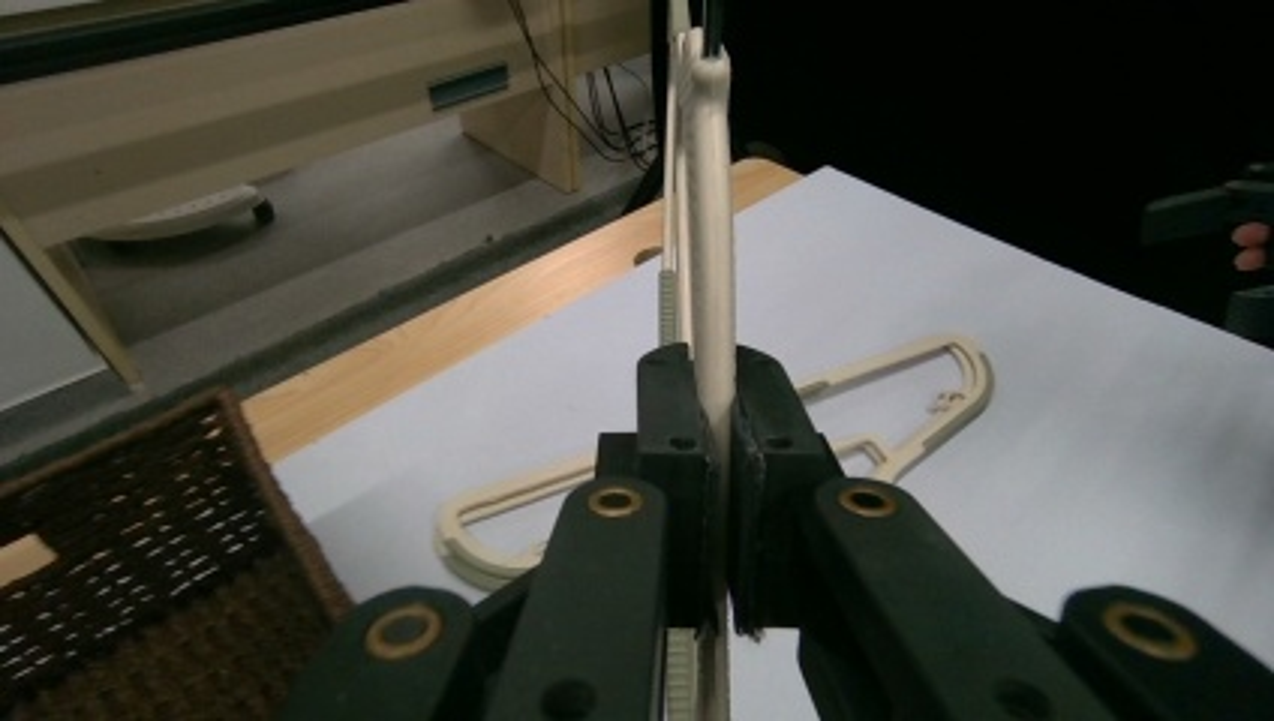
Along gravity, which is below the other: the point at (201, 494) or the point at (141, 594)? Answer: The point at (141, 594) is lower.
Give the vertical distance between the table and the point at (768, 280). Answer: Its height is 0mm.
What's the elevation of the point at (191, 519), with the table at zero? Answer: Its height is 53mm.
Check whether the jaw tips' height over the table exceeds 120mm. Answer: Yes
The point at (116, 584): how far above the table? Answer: It's 40mm up.
